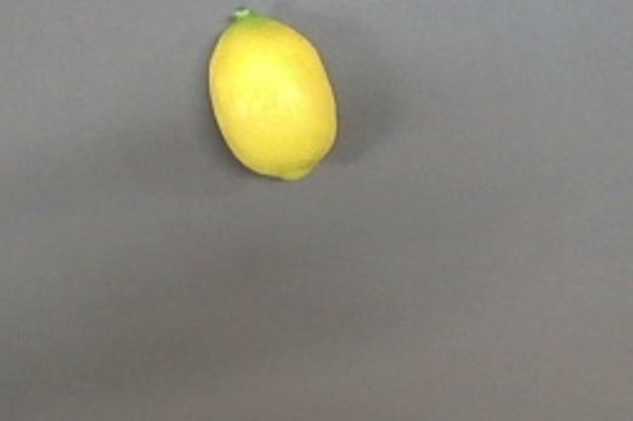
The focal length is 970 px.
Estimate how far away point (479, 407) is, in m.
0.591
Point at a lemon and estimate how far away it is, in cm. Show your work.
Location: (270, 90)
Endpoints: (272, 21), (272, 175)
Span in pixels = 175 − 21 = 154 px
Real span ≈ 7.9 cm
Depth = focal length × real span ÷ span in pixels = 970 × 7.9 ÷ 154 = 49.8 cm
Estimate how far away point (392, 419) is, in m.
0.594
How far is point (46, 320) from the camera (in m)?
0.580
